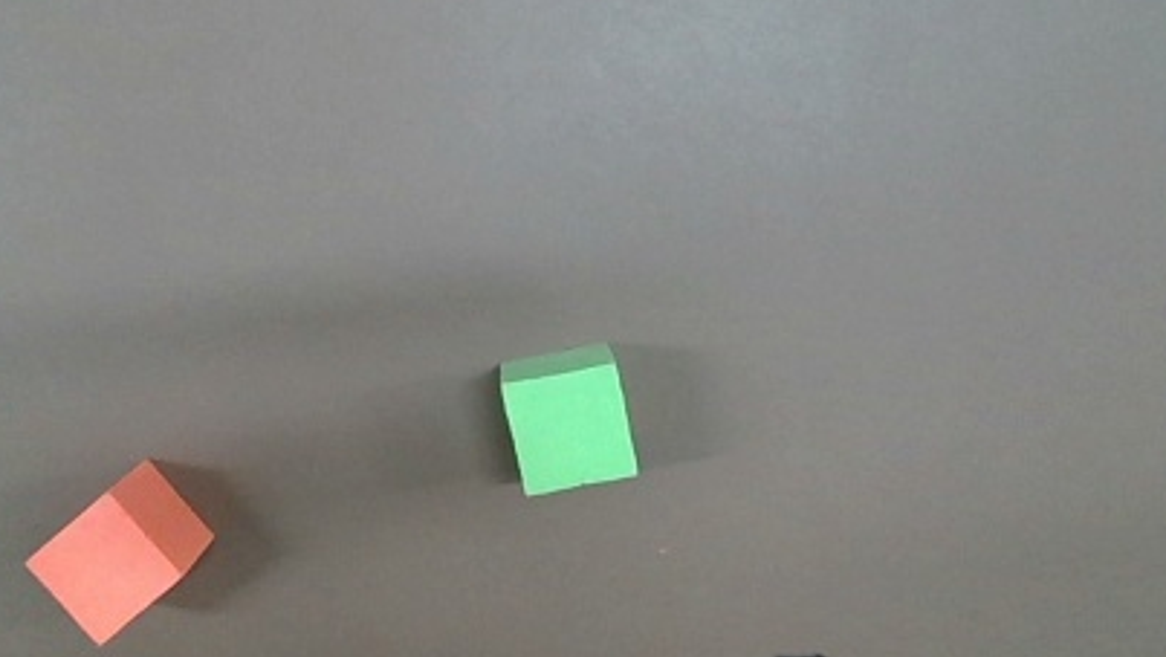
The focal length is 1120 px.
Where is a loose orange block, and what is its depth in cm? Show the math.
Position in the image: (120, 551)
Edges: (87, 510), (162, 598)
Size in pixels = sqrt((162 - 87)^2 + (598 - 510)^2) = 116 px
Actual size ≈ 6.0 cm
Distance = focal length * actual size / size in pixels = 1120 * 6.0 / 116 = 57.9 cm
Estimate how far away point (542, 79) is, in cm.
60.1
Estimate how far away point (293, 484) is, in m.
0.631
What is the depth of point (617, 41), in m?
0.597
